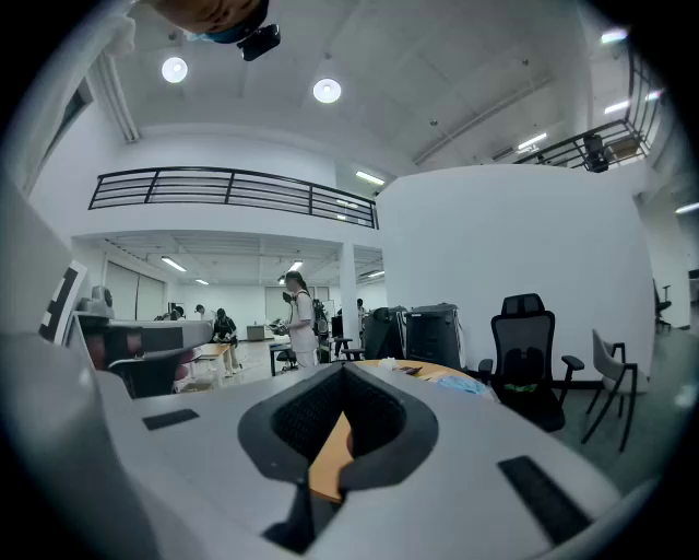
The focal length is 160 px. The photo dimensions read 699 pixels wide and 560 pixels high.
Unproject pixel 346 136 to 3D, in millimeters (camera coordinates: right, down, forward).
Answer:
(-59, -3582, 3354)

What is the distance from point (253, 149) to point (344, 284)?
10.349 feet

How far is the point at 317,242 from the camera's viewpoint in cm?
271.3

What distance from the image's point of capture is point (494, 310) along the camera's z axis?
159.6cm

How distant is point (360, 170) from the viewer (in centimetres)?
451.8

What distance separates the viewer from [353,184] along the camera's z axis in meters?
5.137

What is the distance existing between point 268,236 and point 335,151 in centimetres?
266.0

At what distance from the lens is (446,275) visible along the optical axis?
215.7 centimetres

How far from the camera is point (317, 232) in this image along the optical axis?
8.673ft

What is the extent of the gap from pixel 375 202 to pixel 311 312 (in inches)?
116.25

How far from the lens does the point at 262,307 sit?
5.541 m

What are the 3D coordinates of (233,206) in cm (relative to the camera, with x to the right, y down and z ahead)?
(-169.3, -107.3, 200.1)

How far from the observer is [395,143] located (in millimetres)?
4160

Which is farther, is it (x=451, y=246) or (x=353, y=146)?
(x=353, y=146)

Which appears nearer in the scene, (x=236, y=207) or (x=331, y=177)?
(x=236, y=207)

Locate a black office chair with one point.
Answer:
[524,356]

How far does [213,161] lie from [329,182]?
228.5 centimetres

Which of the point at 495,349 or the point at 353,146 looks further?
the point at 353,146
